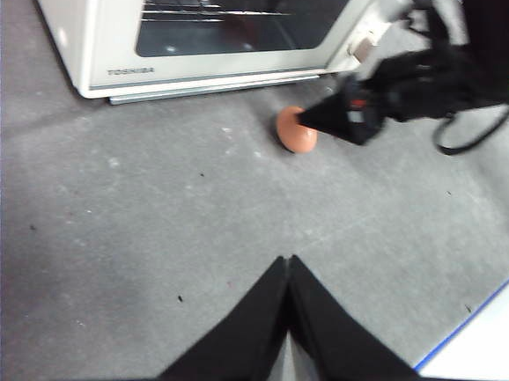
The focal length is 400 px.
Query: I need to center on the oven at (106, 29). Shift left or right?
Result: Left.
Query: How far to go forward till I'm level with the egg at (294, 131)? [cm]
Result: 32.9 cm.
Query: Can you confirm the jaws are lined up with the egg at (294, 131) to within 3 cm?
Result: No.
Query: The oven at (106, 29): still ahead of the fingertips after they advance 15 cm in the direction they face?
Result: Yes.
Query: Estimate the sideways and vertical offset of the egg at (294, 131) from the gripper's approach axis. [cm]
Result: Right 0.6 cm, then down 4.5 cm.
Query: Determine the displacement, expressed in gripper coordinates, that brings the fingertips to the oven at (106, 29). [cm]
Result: Left 13.9 cm, then up 6.4 cm, then forward 21.8 cm.
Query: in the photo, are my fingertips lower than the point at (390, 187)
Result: Yes.
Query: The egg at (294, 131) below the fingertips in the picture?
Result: No.
